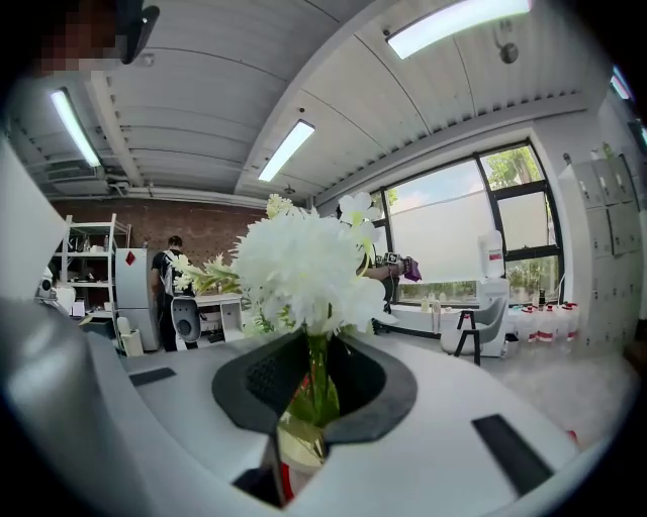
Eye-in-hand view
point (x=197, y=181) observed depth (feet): 8
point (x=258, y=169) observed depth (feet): 8
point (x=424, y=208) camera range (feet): 7
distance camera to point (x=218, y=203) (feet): 9
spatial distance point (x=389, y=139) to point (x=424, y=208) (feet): 4
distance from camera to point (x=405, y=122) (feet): 5
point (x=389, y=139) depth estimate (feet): 6
